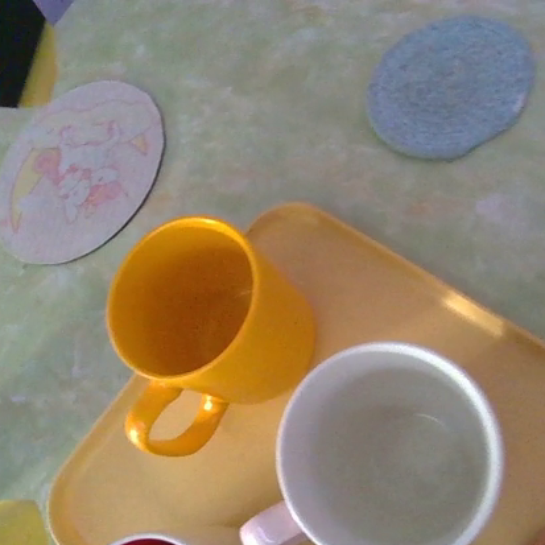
If I tell the robot to shift its gripper rightward in the camera frame, will that help it reach the white cup located at (389, 448)? Yes.
Measuring x from the photo's centre, increasing to the right, is the white coaster located at (77, 177)'s horizontal error positive or negative? Negative.
Facing the lens head-on, would the white coaster located at (77, 177) be off to your left or right? Right.
If the image is covered over from the bottom upward, is the white cup located at (389, 448) hidden before the yellow cup located at (205, 320)? Yes.
A cursor meant for the white cup located at (389, 448) was placed on the yellow cup located at (205, 320) by mistake. Which direction, as seen in this photo, corrects it: right or left? Right.
